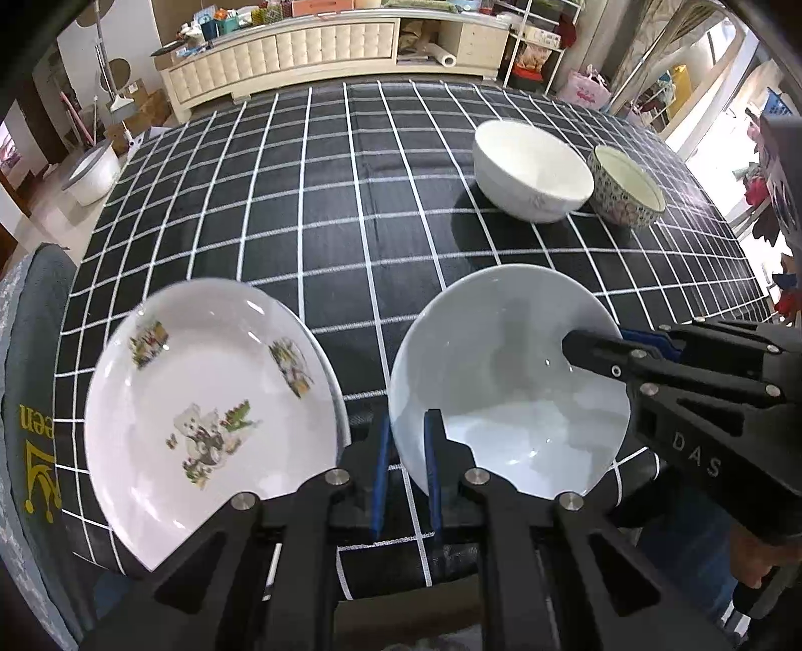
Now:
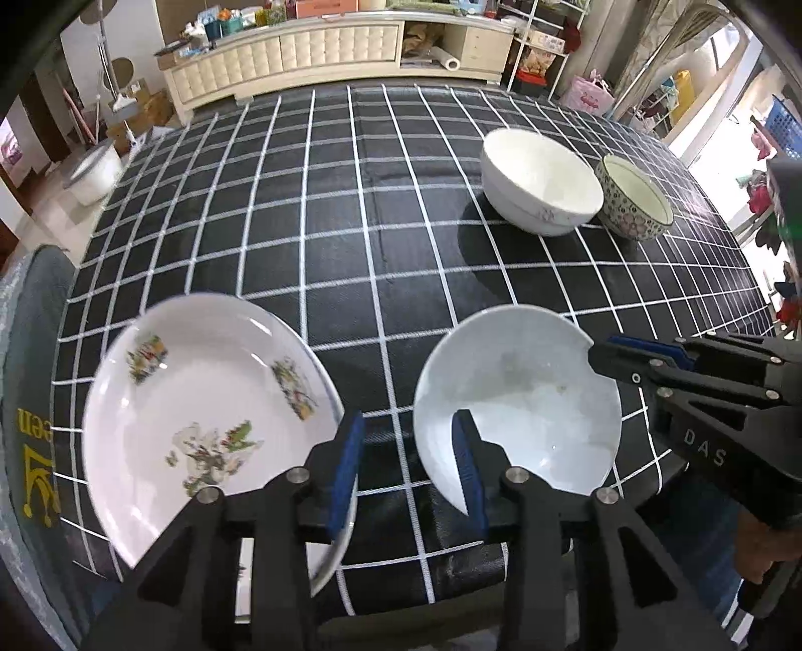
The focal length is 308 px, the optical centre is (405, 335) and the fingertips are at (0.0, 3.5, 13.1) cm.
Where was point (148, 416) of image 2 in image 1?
[149, 401]
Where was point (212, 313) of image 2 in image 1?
[212, 297]
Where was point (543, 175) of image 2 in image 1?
[534, 164]
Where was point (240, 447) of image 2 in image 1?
[239, 427]
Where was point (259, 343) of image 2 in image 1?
[258, 325]
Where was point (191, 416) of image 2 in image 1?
[191, 398]
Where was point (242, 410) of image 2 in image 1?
[241, 390]
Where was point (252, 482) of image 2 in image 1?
[251, 463]
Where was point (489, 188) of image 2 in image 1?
[481, 177]
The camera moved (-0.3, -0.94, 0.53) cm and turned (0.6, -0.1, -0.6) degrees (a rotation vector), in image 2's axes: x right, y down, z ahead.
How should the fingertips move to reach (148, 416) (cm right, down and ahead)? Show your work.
Same point in image 1: (149, 401)
Lens distortion: too large to triangulate
Depth ≈ 13.9 cm
Right of the camera ≈ -16.3 cm
Down from the camera ≈ 5.2 cm
From the fingertips = (right, down, depth) − fingertips = (-16.3, 5.2, 13.9) − (0.0, 3.5, 13.1) = (-16.3, 1.7, 0.8) cm
Would the fingertips close on that exact spot? no
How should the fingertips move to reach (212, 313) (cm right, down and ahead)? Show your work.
Same point in image 1: (212, 297)
Lens distortion: too large to triangulate
Depth ≈ 15.0 cm
Right of the camera ≈ -11.0 cm
Down from the camera ≈ -1.3 cm
From the fingertips = (right, down, depth) − fingertips = (-11.0, -1.3, 15.0) − (0.0, 3.5, 13.1) = (-11.0, -4.8, 1.9) cm
Would the fingertips close on that exact spot? no
